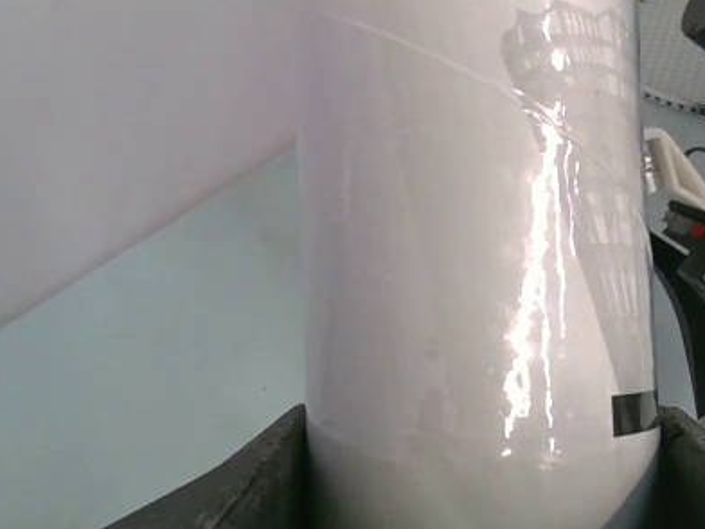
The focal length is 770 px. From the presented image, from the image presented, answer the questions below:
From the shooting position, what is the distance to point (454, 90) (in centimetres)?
11.1

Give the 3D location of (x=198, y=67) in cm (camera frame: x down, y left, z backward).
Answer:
(-13.9, 10.5, -59.4)

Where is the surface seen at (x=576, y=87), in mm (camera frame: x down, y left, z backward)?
(-26, -33, -112)

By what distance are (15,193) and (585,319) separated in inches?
20.84

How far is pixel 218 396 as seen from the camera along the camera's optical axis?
1.704 feet

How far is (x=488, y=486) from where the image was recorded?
0.10 m

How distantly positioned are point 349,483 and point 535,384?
0.03 m

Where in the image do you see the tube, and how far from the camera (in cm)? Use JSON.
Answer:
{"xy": [472, 220], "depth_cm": 10.8}

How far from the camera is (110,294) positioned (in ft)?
1.99

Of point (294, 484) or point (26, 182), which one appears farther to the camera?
point (26, 182)

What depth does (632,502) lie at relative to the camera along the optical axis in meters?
0.11

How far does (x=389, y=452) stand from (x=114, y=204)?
53.9cm

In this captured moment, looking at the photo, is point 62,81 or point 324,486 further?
point 62,81

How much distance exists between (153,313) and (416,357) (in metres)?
0.50

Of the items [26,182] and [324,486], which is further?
[26,182]

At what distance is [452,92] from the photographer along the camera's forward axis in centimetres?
11.1

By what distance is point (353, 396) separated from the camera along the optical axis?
11.4 cm

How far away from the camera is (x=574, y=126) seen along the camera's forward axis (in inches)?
4.38
